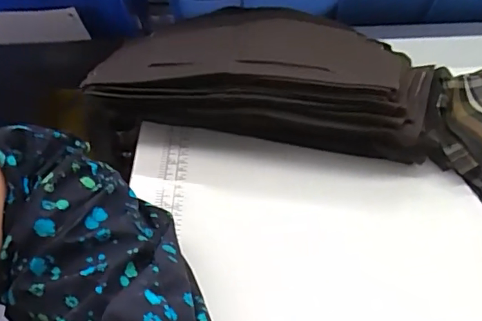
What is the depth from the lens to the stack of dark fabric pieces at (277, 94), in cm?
46.1
